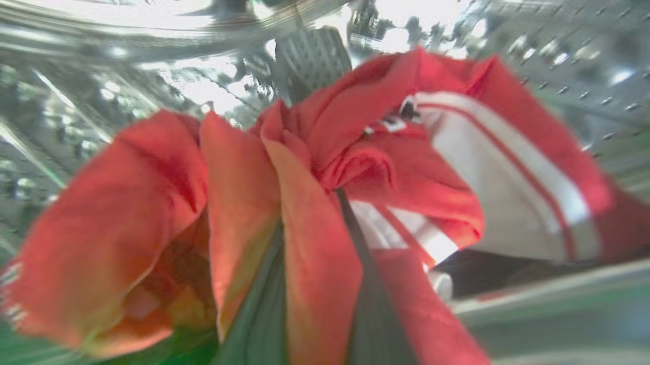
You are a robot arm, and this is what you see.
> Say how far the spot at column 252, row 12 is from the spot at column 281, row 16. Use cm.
2.9 centimeters
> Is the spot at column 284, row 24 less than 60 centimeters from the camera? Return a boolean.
true
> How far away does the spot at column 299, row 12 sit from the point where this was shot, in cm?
25.4 centimeters
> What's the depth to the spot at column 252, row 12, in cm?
25.1 centimeters
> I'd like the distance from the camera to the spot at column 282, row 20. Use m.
0.255 meters
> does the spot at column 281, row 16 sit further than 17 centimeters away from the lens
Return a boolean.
true
